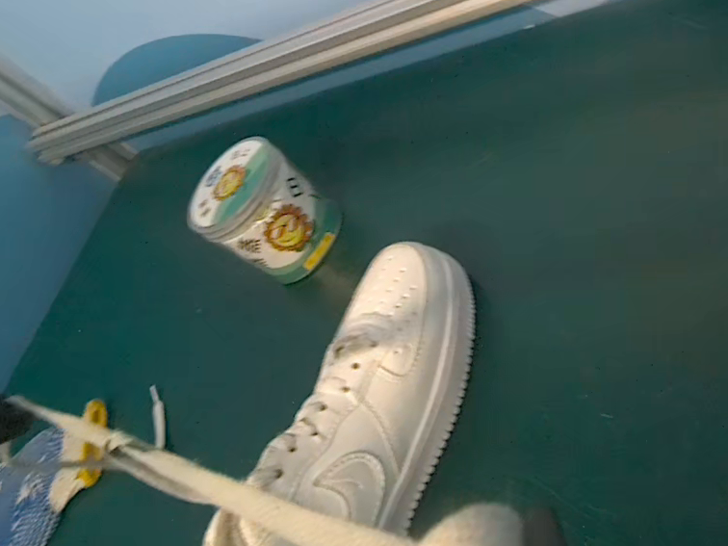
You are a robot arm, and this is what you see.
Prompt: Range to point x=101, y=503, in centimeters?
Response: around 60.1cm

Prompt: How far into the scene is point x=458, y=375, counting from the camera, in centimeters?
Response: around 39.8cm

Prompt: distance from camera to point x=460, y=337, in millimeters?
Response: around 403mm

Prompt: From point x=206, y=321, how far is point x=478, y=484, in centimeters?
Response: around 32.9cm

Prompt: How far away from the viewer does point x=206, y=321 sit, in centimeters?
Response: around 62.7cm

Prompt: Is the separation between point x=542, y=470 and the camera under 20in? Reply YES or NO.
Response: YES

